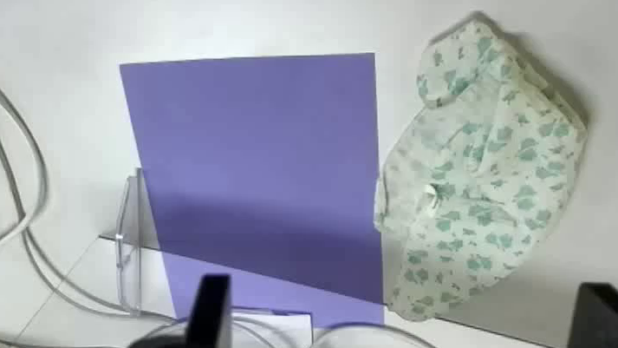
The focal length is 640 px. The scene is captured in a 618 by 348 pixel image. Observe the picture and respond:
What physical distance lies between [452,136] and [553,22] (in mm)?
129

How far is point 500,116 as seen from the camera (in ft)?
1.843

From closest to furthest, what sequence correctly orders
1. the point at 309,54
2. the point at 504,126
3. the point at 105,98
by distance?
the point at 504,126, the point at 309,54, the point at 105,98

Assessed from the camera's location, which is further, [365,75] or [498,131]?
[365,75]

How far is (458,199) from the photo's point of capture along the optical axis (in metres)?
0.645

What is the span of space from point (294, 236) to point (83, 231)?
255 millimetres

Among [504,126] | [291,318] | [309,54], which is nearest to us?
[504,126]

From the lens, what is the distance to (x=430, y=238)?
663 millimetres

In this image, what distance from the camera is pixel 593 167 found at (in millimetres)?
621

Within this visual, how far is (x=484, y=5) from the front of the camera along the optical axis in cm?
57.6

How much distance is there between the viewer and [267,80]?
635 mm

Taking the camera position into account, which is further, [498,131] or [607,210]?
[607,210]

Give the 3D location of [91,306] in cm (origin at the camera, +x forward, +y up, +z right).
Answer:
(79.2, -17.0, -27.8)

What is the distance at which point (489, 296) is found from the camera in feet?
2.289

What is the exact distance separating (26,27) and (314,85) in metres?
0.297

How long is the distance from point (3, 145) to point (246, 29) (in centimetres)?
31.6

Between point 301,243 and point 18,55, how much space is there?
357 millimetres

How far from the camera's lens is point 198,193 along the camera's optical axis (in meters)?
0.701

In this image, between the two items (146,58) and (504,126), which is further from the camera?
(146,58)

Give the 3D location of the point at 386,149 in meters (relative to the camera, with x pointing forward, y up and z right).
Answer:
(0.645, 0.023, 0.077)

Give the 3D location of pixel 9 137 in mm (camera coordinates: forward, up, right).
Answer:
(704, 40, -335)

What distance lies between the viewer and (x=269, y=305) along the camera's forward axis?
74.8 centimetres

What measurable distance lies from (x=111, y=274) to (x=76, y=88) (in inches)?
9.16
